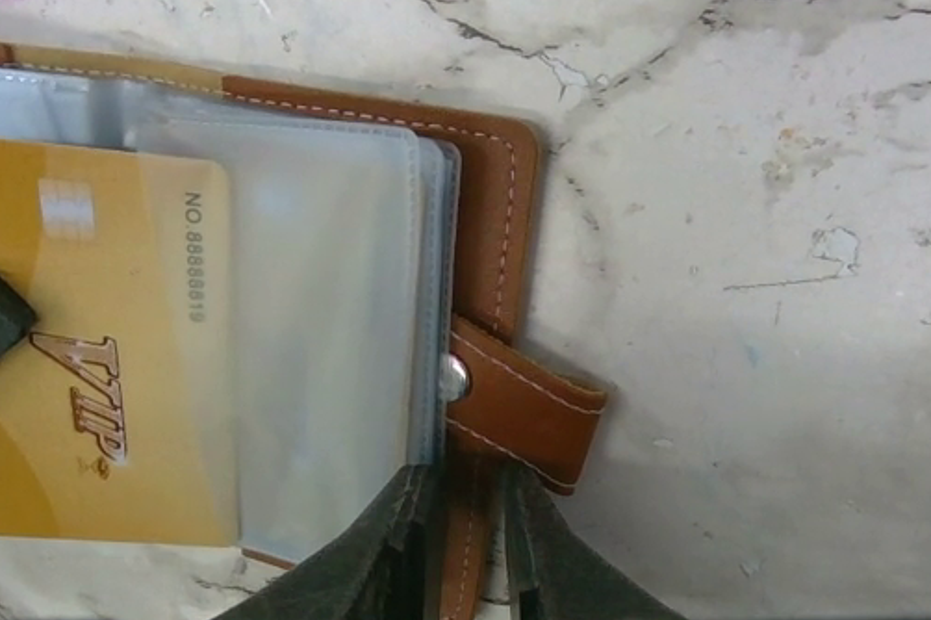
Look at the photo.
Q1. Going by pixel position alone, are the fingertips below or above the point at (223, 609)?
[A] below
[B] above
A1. B

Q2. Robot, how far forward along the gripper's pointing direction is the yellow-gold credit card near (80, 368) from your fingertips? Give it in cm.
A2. 2.0 centimeters

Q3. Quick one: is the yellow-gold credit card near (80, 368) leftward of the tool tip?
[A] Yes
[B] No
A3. A

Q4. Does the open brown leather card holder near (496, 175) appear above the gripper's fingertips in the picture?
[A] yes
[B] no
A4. A

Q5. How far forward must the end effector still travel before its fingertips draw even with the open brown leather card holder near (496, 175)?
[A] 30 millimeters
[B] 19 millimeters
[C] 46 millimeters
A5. A

